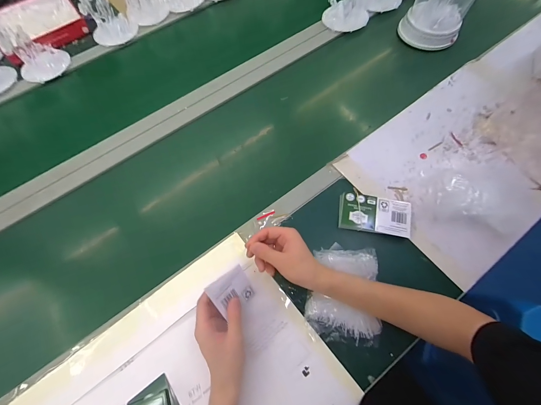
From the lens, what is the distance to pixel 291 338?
0.39 meters

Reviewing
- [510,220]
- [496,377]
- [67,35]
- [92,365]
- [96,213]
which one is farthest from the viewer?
[96,213]

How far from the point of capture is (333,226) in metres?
0.48

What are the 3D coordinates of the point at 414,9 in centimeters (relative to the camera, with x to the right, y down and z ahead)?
(38.5, -51.8, 64.0)

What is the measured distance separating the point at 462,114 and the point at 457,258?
0.35 m

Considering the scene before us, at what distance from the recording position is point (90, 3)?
665 mm

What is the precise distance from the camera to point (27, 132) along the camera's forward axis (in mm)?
609

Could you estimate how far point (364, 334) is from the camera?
37.9 centimetres

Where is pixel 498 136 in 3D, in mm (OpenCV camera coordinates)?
(507, -146, 530)

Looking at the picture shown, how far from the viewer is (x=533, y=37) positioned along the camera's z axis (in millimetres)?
593

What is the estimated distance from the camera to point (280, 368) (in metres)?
0.38

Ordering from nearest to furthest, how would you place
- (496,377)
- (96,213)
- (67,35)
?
(496,377)
(67,35)
(96,213)

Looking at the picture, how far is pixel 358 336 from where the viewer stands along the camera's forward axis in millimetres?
379

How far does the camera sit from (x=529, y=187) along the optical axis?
0.48 m

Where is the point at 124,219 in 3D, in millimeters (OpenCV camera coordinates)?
(-664, 78, 1087)

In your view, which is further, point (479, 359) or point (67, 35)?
point (67, 35)

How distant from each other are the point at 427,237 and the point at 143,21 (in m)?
0.96

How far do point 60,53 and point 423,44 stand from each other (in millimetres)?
1000

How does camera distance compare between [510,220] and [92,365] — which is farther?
[510,220]

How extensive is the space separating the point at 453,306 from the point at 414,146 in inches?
13.32

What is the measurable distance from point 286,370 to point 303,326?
0.07m

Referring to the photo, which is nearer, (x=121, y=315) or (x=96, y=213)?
(x=121, y=315)

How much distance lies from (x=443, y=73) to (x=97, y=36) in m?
0.97
